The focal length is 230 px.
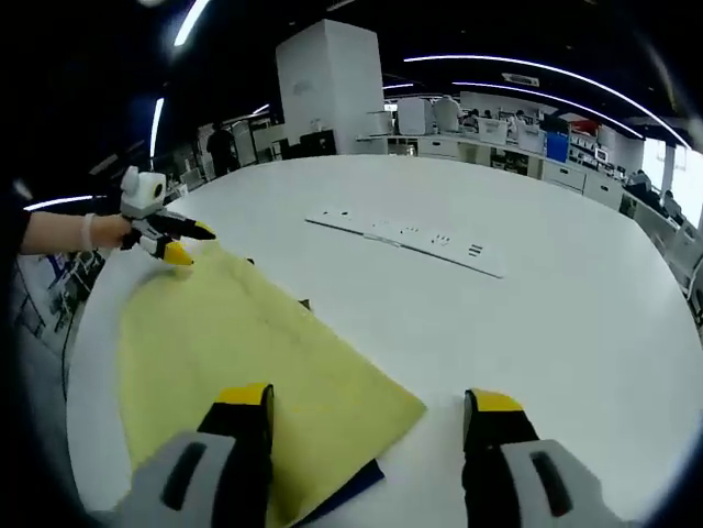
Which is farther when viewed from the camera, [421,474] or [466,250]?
[466,250]

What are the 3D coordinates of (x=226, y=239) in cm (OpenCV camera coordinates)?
(-24.0, -6.9, 34.8)

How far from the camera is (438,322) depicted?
17.0cm

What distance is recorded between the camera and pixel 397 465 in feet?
0.303

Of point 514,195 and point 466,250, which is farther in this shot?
point 514,195

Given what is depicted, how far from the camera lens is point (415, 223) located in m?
0.305

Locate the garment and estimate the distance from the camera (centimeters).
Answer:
(253, 351), 15.7 centimeters

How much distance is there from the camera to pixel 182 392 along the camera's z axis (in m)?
0.124

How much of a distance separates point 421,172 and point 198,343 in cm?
60.8

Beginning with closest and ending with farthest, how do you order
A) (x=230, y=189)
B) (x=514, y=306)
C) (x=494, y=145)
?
(x=514, y=306), (x=230, y=189), (x=494, y=145)

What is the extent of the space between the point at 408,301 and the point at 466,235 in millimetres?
142

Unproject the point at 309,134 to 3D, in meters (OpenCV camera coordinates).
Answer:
(-0.611, -1.585, 2.142)

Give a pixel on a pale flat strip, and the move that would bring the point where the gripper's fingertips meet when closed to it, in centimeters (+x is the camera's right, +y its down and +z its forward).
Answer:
[406,237], offset (4.0, -10.6, 15.0)

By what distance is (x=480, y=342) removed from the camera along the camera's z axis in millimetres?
149

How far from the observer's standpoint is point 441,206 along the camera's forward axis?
35.5 cm

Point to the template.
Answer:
[346, 484]

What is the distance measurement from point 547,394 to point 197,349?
276 mm

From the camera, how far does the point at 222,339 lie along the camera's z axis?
167 mm

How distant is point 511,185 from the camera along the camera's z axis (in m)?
0.467

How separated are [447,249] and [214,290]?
0.883ft
